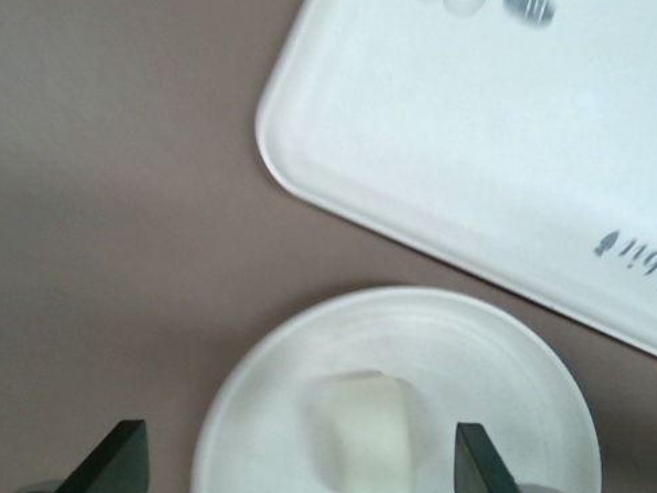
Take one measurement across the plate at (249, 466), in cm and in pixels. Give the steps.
True size ≈ 18.7 cm
Opposite edges: (202, 430), (594, 430)
Size in the image = 594 − 202 = 392 px
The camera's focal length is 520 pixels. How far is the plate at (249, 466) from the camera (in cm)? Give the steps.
Depth = focal length × true size / size in the image = 520 × 18.7 / 392 = 24.8 cm
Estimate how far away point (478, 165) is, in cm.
26.0
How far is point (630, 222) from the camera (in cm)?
26.7
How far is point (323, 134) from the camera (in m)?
0.255
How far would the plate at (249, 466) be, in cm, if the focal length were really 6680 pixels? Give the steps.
Depth = focal length × true size / size in the image = 6680 × 18.7 / 392 = 318.7 cm
